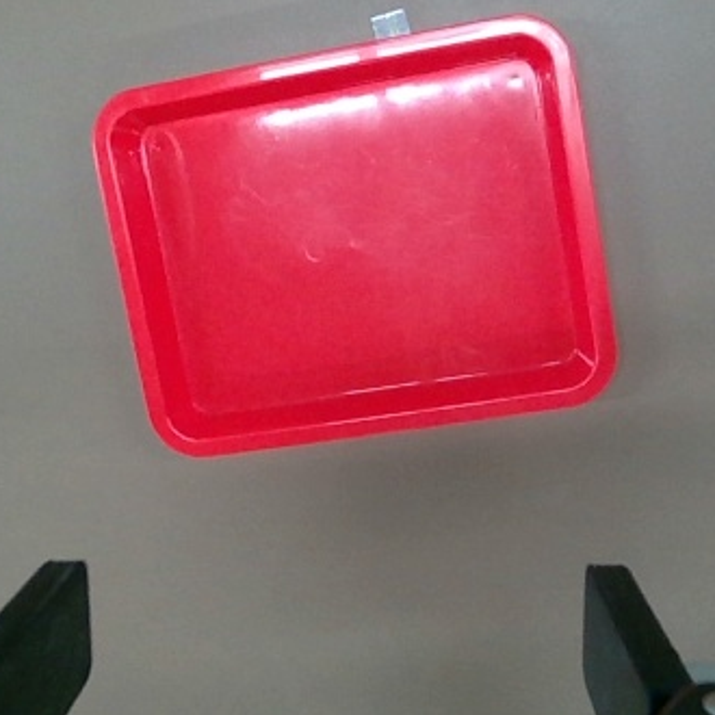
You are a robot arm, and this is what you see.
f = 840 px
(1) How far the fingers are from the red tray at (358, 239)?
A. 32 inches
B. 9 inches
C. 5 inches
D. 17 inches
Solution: D
